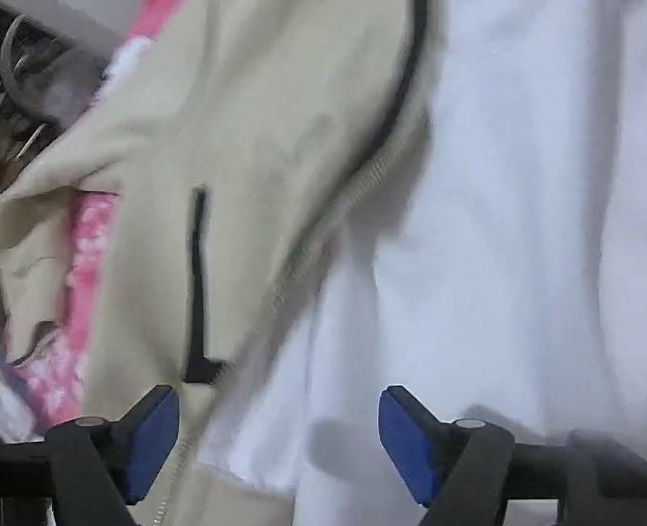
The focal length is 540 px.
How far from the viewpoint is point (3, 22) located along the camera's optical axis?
4.792 feet

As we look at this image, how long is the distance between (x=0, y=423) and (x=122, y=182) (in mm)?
223

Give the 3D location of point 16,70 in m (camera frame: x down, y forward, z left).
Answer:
(-0.681, 1.566, 1.045)

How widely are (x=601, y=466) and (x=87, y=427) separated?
0.092 meters

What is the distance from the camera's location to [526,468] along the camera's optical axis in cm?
8.4

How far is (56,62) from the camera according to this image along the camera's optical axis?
5.198 ft

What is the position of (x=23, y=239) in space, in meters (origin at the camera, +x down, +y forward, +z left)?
(-0.026, 0.481, 0.298)

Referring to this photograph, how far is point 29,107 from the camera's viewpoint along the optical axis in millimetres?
1613

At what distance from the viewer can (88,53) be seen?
1.578 metres

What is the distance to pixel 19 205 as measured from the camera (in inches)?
18.04

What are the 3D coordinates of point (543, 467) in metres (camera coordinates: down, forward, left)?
(0.034, 0.082, -0.038)

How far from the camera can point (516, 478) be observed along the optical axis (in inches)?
3.32

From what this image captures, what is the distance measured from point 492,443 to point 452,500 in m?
0.022

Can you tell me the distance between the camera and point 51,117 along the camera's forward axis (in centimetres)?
163.5

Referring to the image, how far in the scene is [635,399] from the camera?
0.469 ft
